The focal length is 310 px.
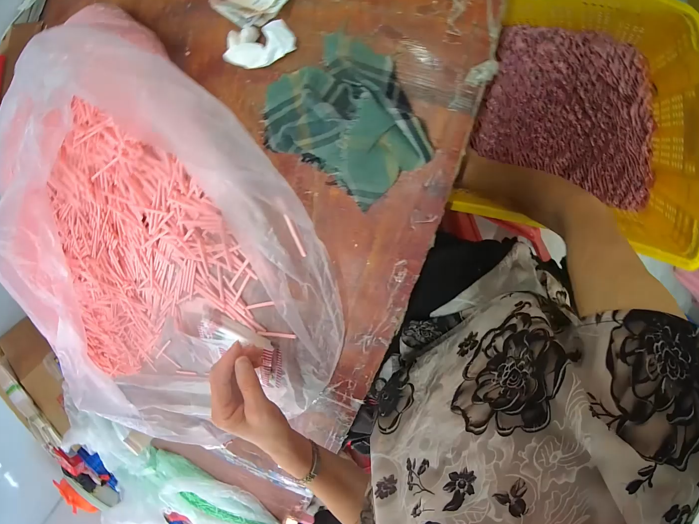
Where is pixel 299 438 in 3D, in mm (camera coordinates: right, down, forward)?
(-61, 212, 318)

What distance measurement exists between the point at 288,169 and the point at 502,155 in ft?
1.617

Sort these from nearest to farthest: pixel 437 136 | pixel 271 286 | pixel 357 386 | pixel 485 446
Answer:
1. pixel 485 446
2. pixel 437 136
3. pixel 271 286
4. pixel 357 386

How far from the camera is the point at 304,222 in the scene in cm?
25.5

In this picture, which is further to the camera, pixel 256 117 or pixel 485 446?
pixel 256 117

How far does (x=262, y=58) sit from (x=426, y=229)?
0.669 feet

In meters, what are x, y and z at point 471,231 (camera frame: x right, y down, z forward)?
(0.257, -0.066, 0.605)

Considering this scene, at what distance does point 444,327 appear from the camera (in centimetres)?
35.1

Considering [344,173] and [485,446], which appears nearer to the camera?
[485,446]

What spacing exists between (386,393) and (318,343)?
0.331ft

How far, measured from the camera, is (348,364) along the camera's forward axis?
33.5cm

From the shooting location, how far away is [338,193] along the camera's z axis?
258 millimetres

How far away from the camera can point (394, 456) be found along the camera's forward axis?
0.838 feet

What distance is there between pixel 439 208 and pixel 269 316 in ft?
0.731

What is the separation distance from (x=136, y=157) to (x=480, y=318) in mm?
398

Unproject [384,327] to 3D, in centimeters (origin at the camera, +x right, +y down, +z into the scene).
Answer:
(3.5, 6.6, 30.1)

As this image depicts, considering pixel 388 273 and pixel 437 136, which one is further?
pixel 388 273

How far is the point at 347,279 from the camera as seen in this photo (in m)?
0.288

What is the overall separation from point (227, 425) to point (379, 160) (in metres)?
0.285

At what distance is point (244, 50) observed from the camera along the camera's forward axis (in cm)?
20.0

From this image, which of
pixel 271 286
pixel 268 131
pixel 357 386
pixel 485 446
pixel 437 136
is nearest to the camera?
pixel 485 446

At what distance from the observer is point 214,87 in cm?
24.5

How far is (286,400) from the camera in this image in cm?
39.3
